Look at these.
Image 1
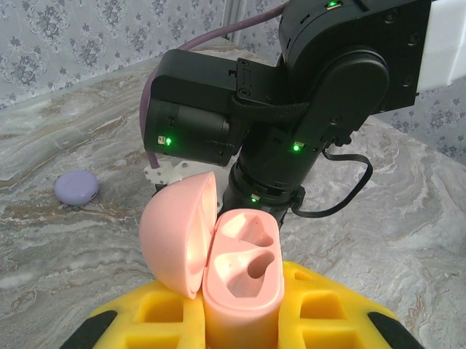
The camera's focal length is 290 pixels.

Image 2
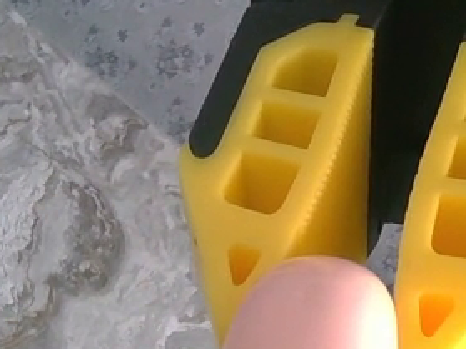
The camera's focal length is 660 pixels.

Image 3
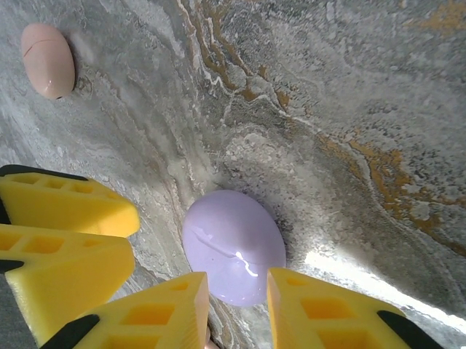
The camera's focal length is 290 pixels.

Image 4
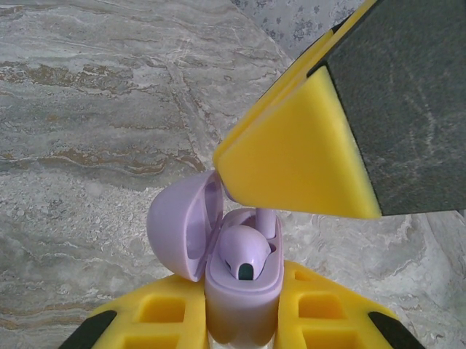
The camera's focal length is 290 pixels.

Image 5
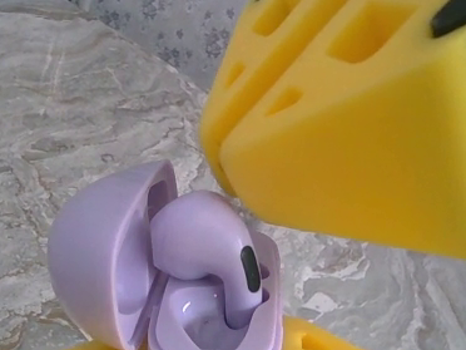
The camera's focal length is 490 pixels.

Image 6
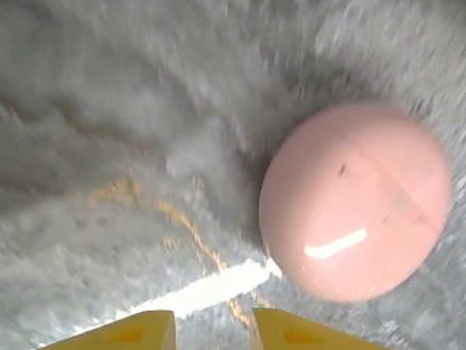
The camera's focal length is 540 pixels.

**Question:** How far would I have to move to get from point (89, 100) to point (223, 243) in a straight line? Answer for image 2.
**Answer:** 22 inches

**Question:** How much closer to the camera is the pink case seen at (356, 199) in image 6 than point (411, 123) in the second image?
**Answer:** 1 inch

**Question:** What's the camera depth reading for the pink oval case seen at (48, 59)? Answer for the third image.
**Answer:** 7 inches

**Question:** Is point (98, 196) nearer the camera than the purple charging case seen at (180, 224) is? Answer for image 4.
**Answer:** nope

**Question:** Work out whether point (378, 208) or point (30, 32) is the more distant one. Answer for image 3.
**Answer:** point (30, 32)

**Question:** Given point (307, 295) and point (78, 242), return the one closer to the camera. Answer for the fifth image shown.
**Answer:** point (78, 242)

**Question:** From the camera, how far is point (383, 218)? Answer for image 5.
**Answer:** 3 inches

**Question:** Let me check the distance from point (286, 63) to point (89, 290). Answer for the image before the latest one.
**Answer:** 2 inches

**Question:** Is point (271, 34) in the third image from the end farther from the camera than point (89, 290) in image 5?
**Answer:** yep

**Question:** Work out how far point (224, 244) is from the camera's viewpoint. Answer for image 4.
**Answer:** 3 inches

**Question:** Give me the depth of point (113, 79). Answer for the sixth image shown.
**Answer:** 4 inches

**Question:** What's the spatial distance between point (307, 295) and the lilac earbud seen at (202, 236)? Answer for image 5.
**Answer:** 15 inches

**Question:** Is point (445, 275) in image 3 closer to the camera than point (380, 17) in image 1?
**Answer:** yep

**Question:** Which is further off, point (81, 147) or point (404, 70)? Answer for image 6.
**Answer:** point (404, 70)

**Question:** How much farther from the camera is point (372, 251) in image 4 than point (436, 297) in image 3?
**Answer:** 10 inches

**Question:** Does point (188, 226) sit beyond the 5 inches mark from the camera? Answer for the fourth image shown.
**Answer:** nope

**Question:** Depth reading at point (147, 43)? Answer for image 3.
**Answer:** 6 inches

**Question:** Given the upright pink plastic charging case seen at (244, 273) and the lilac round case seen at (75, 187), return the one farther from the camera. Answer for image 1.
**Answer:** the lilac round case

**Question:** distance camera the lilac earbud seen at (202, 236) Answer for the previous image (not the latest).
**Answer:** 3 inches

